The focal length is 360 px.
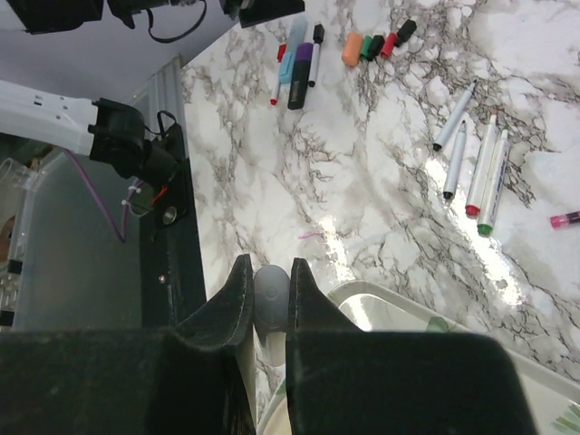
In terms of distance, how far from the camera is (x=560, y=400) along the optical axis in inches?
9.83

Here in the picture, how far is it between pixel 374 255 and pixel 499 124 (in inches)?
7.07

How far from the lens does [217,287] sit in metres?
0.470

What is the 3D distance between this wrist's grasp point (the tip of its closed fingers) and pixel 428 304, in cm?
23.2

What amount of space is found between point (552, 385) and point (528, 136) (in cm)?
21.7

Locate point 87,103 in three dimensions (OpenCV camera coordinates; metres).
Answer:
(-0.273, -0.154, 0.470)

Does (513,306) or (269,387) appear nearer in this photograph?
(513,306)

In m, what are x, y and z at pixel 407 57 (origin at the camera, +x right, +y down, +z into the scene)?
(0.142, -0.200, 0.436)

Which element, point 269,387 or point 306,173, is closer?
point 269,387

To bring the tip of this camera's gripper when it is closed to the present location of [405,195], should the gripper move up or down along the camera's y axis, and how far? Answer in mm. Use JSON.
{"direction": "up", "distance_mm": 45}

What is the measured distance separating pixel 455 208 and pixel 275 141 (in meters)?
0.263

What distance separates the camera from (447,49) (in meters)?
0.411

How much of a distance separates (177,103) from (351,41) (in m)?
0.363

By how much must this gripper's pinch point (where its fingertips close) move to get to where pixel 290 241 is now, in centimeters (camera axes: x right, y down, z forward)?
(0.4, 0.7, 28.5)

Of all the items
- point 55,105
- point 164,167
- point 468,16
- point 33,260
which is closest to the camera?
point 468,16

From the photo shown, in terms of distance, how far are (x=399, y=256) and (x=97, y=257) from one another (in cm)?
53.8

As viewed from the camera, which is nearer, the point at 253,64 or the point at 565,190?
the point at 565,190

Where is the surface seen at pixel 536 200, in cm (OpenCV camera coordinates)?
(21.7, -1.7, 31.2)

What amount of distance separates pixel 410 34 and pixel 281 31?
9.23 inches

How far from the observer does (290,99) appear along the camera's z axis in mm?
501

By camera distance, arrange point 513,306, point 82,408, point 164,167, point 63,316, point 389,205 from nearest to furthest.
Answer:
point 82,408, point 513,306, point 389,205, point 164,167, point 63,316

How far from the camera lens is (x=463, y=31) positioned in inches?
16.07

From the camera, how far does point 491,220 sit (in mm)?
318

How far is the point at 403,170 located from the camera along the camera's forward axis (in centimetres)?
38.8

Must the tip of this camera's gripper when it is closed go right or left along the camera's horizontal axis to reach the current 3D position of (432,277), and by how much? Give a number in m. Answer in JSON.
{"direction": "right", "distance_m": 0.139}

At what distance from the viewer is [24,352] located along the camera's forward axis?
0.033 m

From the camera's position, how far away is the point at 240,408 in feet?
0.256
